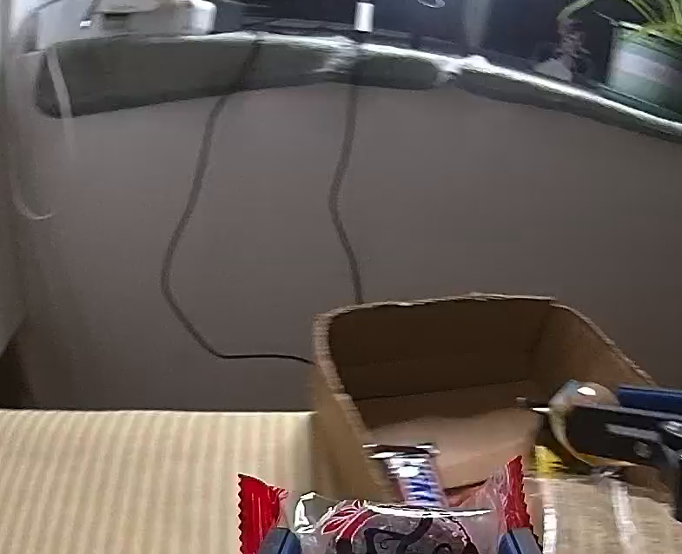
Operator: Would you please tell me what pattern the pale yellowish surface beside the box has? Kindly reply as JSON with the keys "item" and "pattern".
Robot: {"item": "pale yellowish surface", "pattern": "striped"}
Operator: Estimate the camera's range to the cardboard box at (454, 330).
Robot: 32 cm
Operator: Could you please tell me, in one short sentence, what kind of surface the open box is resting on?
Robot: It is resting on a light, striped surface in front of a plain wall.
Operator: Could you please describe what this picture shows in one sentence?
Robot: A gripper's view shows a clear packet with red ends held up close in front of an open cardboard box on a striped surface, with cables hanging down a plain wall and a potted plant on a ledge above.
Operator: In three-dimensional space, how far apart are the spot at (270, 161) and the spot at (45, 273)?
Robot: 29 cm
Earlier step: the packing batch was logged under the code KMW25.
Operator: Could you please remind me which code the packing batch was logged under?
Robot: Batch code KMW25.
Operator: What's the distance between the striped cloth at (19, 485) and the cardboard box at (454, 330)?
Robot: 27 cm
